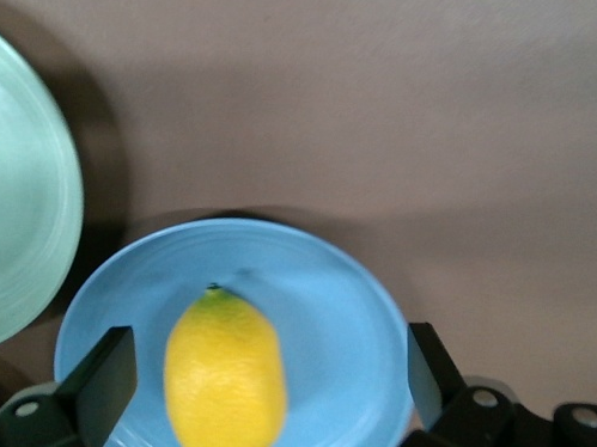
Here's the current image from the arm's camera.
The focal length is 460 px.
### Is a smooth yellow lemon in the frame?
yes

